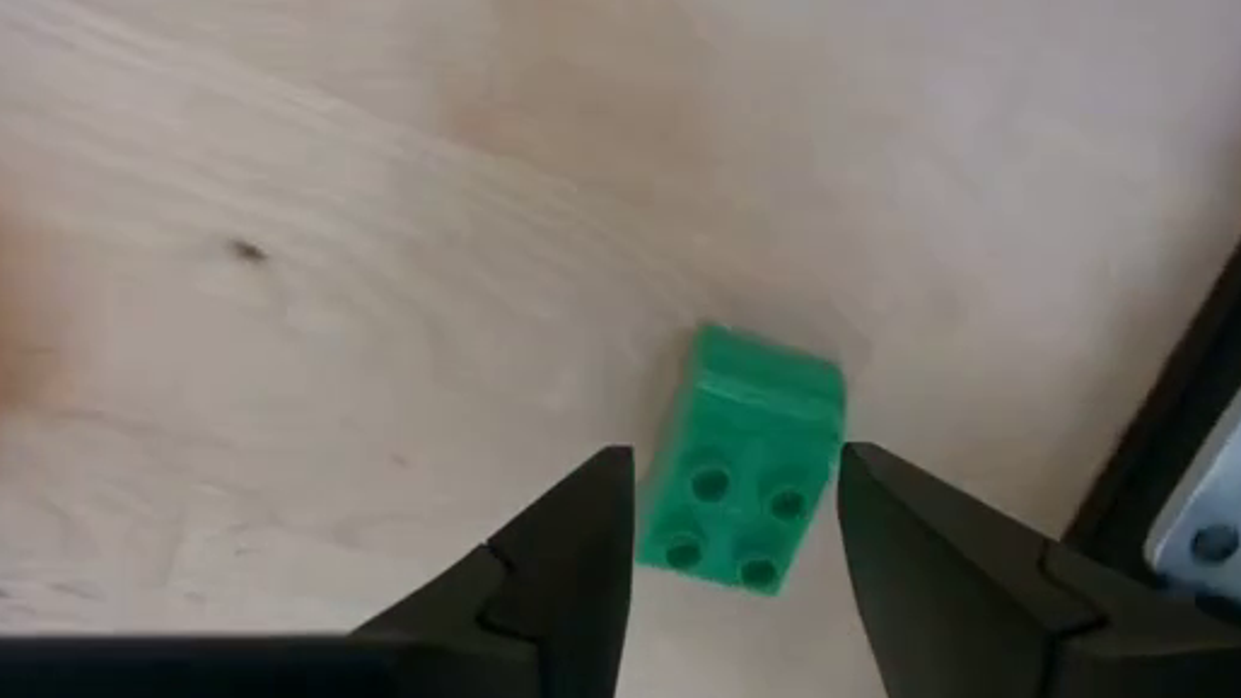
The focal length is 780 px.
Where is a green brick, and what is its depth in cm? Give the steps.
Location: (742, 484)
Edges: (706, 580), (783, 346)
Apparent size = √((783 − 706)² + (580 − 346)²) = 246 px
Real size ≈ 5.1 cm
Distance from the camera = focal length × real size ÷ apparent size = 780 × 5.1 ÷ 246 = 16.2 cm
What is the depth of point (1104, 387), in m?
0.176
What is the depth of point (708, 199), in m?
0.157
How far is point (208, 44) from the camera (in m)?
0.141
